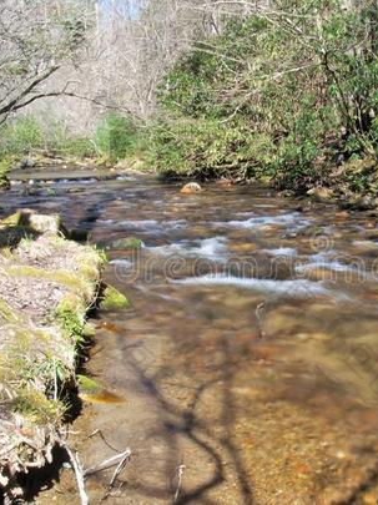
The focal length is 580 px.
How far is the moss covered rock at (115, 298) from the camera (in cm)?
586.3
